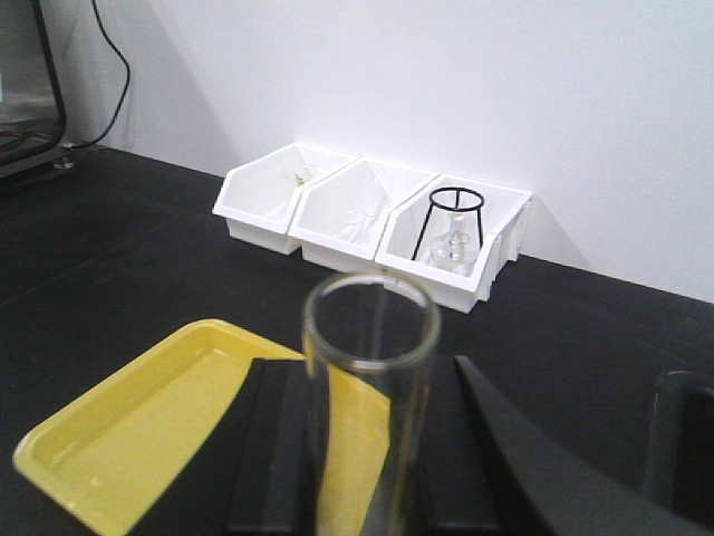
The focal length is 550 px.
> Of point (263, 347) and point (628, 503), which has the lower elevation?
Point (263, 347).
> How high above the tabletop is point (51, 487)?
Roughly 3.4cm.
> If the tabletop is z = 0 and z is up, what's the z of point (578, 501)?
Roughly 39.9cm.
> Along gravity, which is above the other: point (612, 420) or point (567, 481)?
Point (567, 481).
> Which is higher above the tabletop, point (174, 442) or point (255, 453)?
Point (255, 453).
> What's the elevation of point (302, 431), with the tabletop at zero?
Roughly 38.9cm.
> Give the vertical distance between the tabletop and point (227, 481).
Roughly 39.3cm.
